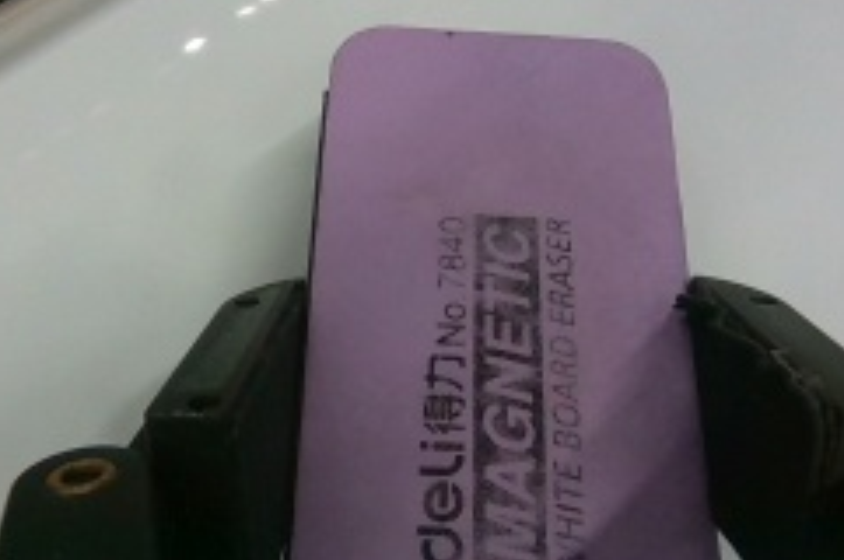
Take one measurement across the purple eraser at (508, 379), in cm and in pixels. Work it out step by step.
Physical span: about 4.4 cm
Edge pixels: (306, 379), (691, 379)
Span in pixels = 691 - 306 = 385 px
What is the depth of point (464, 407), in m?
0.08
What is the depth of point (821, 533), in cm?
6.8
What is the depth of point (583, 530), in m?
0.08
